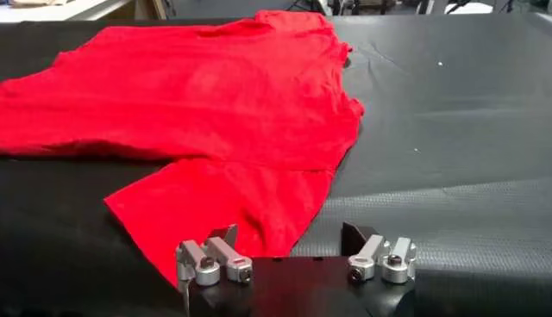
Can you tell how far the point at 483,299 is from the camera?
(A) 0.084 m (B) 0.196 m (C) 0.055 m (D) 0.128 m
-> B
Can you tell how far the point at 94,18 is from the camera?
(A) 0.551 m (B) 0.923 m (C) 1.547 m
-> B
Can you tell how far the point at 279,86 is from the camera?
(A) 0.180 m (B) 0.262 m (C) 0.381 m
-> C
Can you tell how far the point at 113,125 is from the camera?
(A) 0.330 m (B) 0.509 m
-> A
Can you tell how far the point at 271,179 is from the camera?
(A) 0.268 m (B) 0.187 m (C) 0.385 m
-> A
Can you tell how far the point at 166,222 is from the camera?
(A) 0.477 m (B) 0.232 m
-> B
